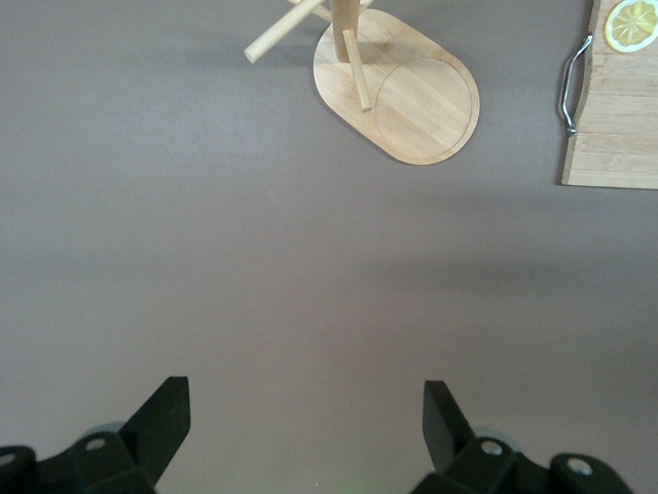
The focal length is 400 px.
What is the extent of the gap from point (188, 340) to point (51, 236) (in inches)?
9.38

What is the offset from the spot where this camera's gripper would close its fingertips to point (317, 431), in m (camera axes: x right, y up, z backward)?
(-0.013, -0.217, -0.451)

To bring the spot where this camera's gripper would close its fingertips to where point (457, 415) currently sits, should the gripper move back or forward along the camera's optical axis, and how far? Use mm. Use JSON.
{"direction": "back", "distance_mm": 41}

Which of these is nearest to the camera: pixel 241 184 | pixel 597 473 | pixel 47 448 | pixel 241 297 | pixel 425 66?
pixel 597 473

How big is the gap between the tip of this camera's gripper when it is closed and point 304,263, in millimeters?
392

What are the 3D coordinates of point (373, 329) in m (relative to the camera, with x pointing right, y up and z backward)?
(0.060, -0.113, -0.572)

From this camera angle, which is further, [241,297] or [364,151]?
[241,297]

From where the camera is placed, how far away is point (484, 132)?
0.505m

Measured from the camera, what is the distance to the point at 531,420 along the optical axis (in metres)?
0.600

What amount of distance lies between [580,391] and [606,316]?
0.121 metres

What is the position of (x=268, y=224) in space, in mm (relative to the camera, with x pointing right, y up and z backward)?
(-86, 36, -541)

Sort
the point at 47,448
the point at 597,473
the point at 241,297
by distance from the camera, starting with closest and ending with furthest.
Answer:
the point at 597,473
the point at 241,297
the point at 47,448

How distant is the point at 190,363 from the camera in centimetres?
59.3

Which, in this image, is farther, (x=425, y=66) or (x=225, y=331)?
(x=225, y=331)

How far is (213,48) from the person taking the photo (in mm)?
492

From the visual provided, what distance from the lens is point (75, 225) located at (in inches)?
21.58

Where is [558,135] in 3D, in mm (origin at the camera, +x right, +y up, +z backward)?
(289, 148, -504)

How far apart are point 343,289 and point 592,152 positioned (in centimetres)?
36.2

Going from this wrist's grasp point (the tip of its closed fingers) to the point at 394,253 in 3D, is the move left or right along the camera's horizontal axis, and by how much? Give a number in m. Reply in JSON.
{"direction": "right", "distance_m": 0.095}

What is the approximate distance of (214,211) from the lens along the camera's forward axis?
0.538 m

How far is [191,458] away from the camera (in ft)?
2.077

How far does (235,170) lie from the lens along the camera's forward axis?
0.525 meters

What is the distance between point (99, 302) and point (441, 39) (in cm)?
58.3

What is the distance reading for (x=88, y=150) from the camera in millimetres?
524

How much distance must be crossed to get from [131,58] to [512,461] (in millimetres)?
578

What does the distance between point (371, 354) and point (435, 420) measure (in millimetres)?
458

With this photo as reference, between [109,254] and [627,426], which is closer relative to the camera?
[109,254]
